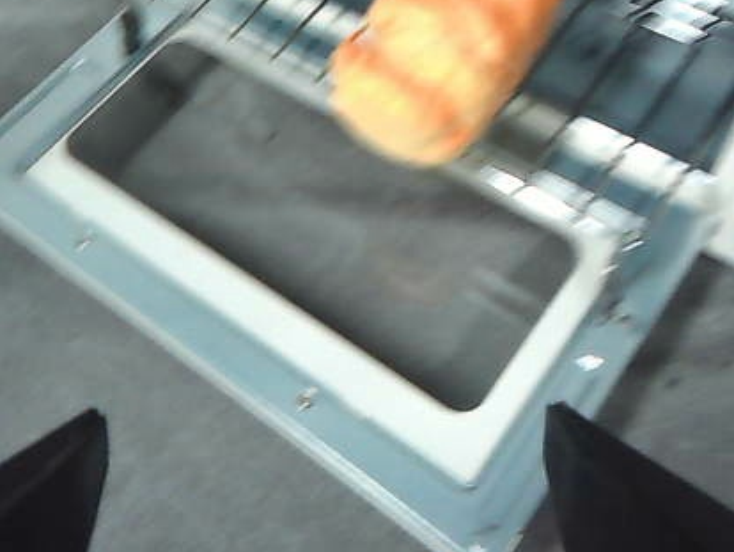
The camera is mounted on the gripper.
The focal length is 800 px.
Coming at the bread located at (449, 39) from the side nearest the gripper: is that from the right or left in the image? left
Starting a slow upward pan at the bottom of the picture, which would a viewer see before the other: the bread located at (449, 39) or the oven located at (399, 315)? the oven
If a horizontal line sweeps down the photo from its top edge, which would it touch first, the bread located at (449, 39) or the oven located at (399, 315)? the bread
